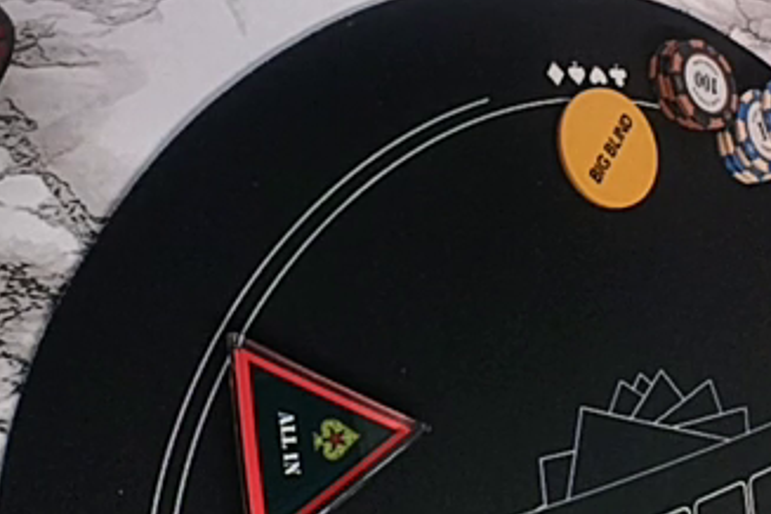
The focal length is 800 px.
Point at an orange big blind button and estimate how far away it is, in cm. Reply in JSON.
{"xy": [607, 147], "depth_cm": 31.1}
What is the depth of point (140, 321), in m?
0.217
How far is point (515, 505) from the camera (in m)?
0.265
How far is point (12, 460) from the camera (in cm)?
19.2
